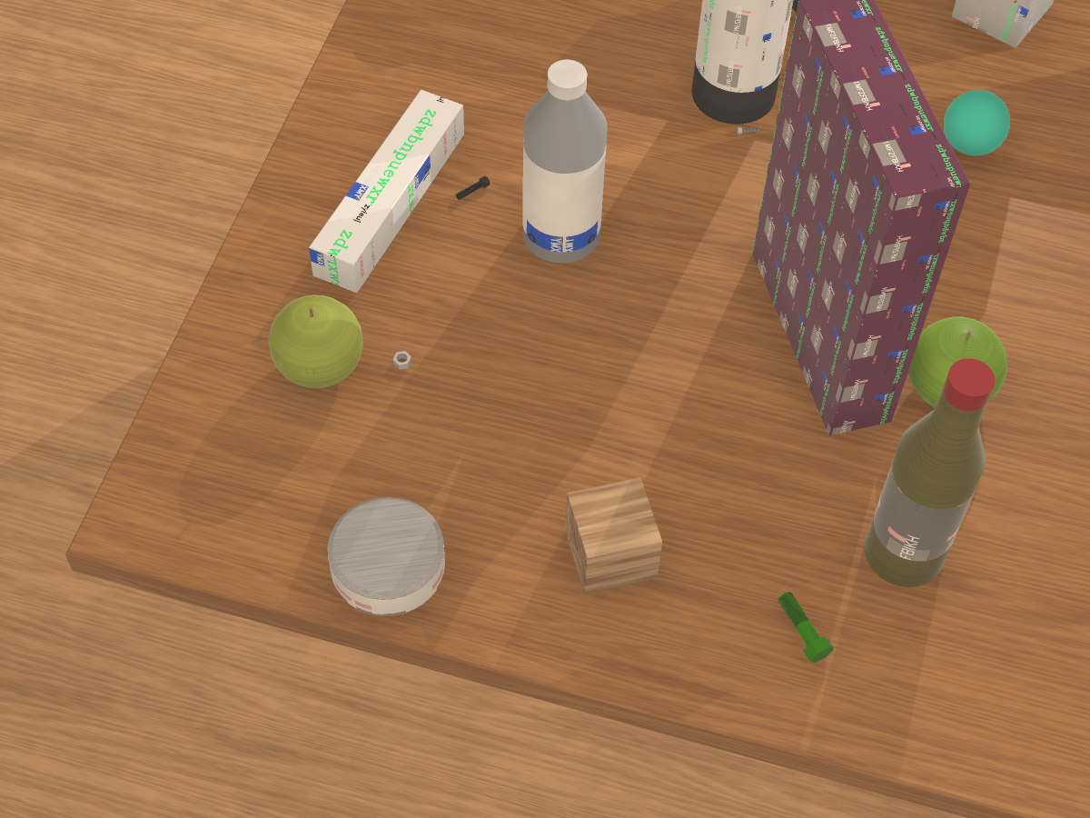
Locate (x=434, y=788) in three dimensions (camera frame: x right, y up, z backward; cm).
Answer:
(-12.7, -43.6, -200.5)

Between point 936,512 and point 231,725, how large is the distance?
1.095 metres

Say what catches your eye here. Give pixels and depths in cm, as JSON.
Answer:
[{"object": "bottle", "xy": [563, 168], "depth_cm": 136.5}, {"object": "box", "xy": [855, 211], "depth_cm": 121.2}]

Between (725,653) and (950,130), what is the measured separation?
0.533 metres

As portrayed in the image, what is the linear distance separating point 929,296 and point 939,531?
0.167 meters

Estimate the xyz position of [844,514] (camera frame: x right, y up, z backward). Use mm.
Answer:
(229, -81, -1333)

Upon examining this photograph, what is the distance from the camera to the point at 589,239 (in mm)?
1451

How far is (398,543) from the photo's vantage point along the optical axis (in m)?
1.272

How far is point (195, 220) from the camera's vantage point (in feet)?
8.092

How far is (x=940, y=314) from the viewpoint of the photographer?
4.727 ft

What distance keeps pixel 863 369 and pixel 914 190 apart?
19.9cm

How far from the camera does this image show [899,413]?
4.545ft

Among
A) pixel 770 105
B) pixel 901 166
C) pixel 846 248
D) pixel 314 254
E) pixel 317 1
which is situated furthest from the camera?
pixel 317 1

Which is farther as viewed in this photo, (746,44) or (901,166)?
(746,44)

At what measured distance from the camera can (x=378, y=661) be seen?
2.093m

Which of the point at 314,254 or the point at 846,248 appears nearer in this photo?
the point at 846,248

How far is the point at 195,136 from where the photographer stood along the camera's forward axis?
255.4cm

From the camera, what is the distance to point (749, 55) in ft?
4.870
